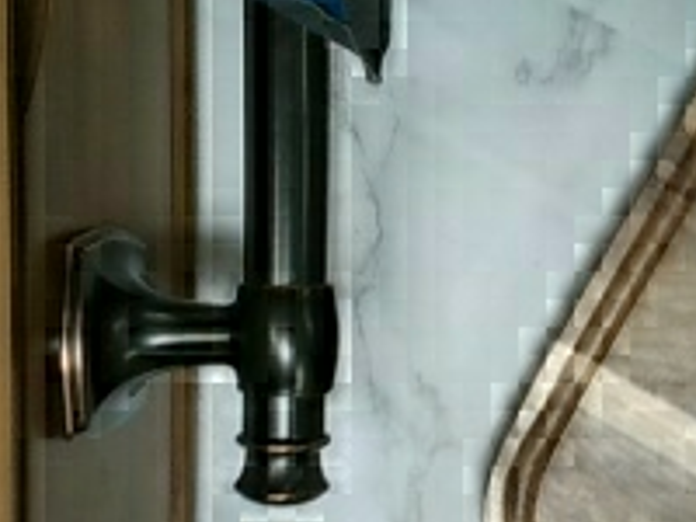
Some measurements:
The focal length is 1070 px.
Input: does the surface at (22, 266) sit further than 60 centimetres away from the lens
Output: No.
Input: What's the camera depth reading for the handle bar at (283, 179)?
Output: 26.7 centimetres.
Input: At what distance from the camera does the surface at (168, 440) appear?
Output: 33.5 centimetres.
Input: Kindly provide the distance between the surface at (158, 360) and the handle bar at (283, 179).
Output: 5.6 centimetres.
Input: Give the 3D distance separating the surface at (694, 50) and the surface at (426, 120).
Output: 8.5 centimetres.
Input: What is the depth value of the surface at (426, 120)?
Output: 34.1 centimetres.
